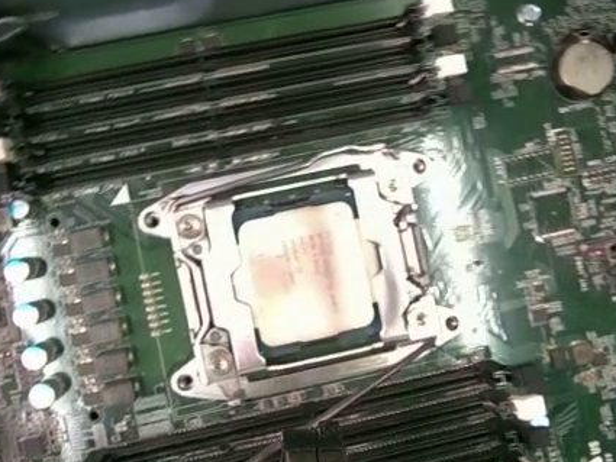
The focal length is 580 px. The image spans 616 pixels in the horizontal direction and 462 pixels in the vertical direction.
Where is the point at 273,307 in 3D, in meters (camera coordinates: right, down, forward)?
(-0.012, 0.025, 0.189)

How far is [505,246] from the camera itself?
208mm

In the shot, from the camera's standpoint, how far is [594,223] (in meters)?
0.212

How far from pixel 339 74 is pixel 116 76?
76mm

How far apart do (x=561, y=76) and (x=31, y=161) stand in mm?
183

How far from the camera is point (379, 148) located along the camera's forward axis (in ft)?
0.650

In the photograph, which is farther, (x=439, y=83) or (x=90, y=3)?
(x=439, y=83)

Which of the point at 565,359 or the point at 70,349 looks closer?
the point at 70,349

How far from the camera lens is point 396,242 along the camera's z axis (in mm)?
196

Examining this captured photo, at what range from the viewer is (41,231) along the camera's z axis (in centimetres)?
18.8

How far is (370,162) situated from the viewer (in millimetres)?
199

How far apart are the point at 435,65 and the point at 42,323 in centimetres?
15.6

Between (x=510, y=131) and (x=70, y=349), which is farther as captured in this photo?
(x=510, y=131)

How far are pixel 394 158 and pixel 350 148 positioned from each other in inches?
0.63

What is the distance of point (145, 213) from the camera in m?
0.191

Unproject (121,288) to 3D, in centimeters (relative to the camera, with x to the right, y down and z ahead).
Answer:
(-6.3, 1.9, 19.0)

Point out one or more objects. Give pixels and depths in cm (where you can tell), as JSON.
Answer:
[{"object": "cpu cover", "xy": [400, 254], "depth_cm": 19.7}, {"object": "thin wire locking lever", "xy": [390, 374]}]

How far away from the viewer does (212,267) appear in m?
0.189
